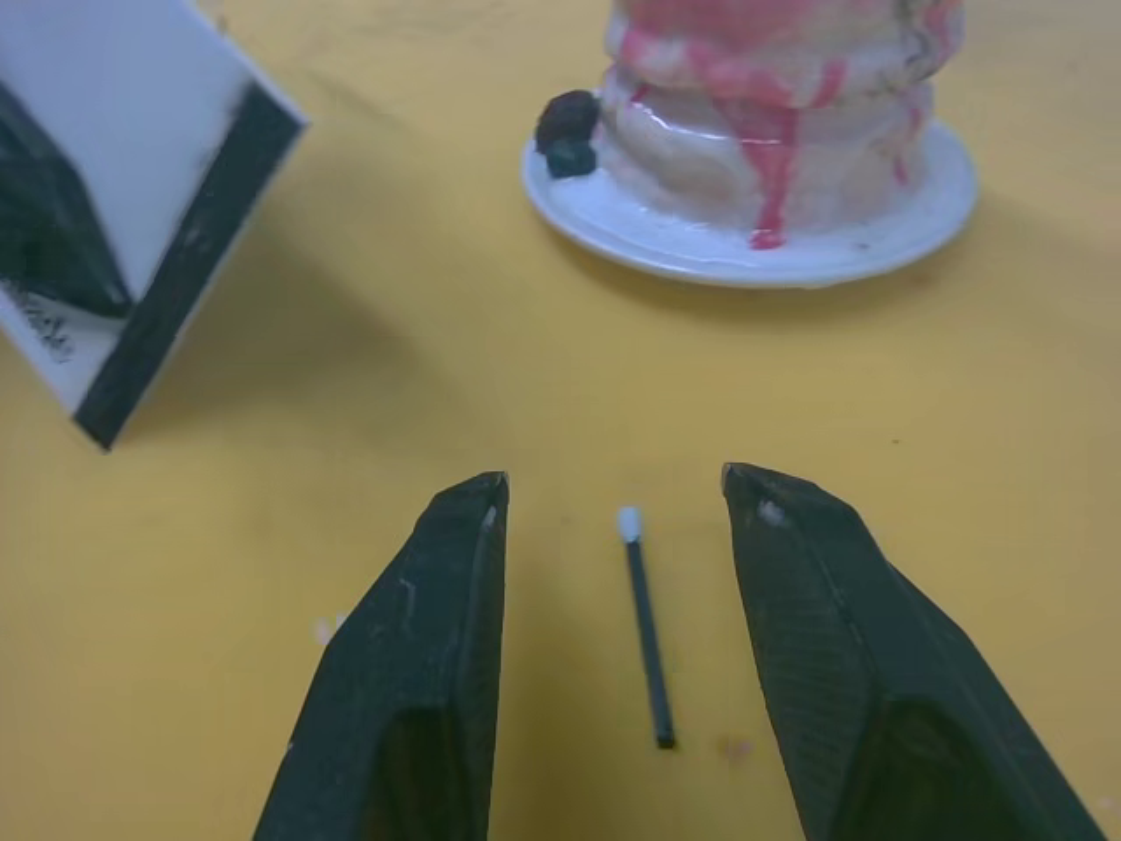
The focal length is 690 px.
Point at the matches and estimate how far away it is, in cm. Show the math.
Pixel: (647, 617)
Edges: (628, 506), (665, 749)
Size in pixels = √((665 − 628)² + (749 − 506)²) = 246 px
Physical size ≈ 4.1 cm
Distance from the camera = focal length × physical size / size in pixels = 690 × 4.1 / 246 = 11.5 cm
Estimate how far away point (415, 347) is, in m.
0.158
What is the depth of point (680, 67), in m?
0.147
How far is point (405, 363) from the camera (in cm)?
15.4
